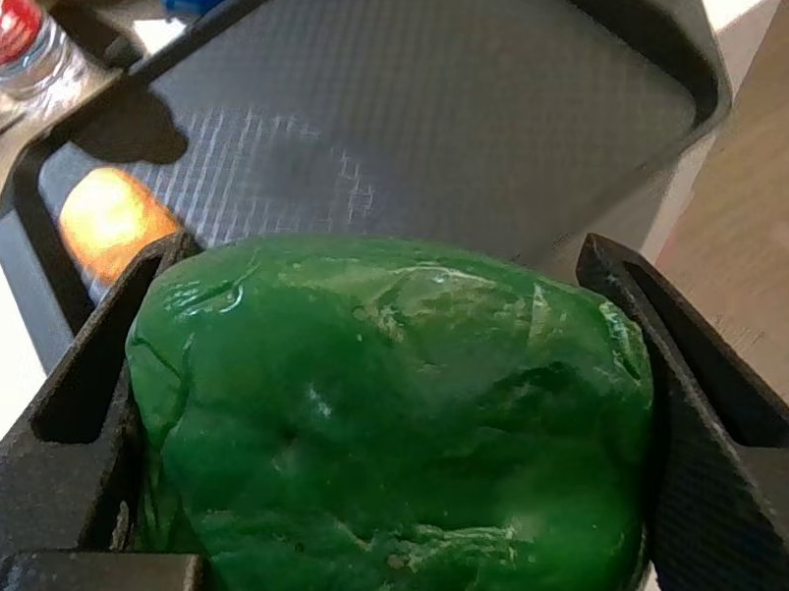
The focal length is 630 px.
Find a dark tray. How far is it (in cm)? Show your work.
Location: (456, 79)
Endpoints: (7, 184), (712, 38)
Apparent size = √((712 - 7)² + (184 - 38)²) = 720 px
Physical size ≈ 46.3 cm
Depth = focal length · physical size / apparent size = 630 · 46.3 / 720 = 40.5 cm
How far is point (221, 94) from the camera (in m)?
0.449
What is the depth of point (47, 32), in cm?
44.8
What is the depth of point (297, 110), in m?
0.427
